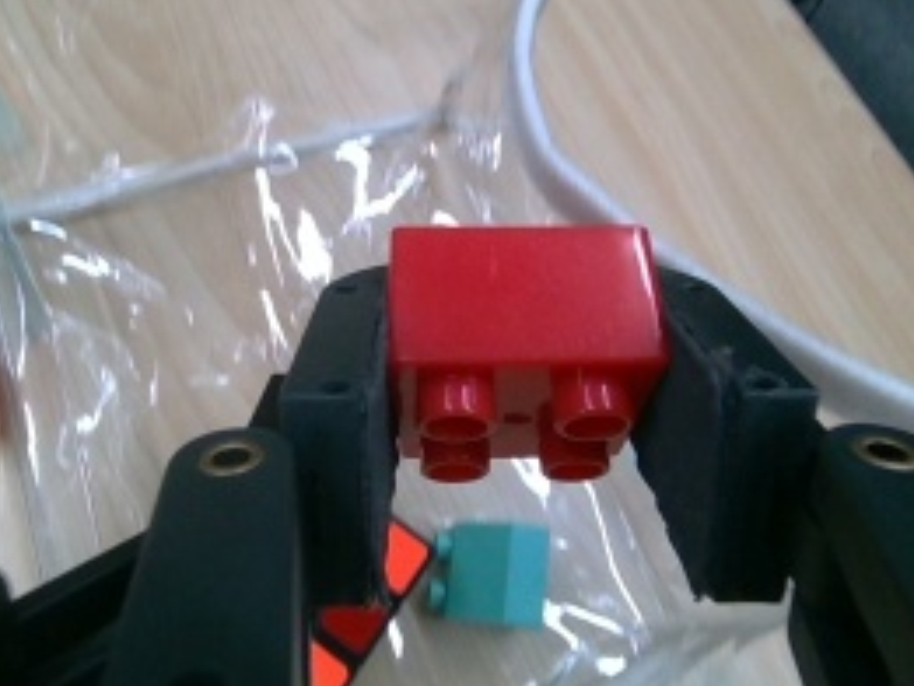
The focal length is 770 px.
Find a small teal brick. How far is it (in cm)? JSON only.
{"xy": [492, 586], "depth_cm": 24.1}
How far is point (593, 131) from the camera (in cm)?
36.2
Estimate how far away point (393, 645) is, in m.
0.255
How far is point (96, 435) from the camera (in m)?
0.261
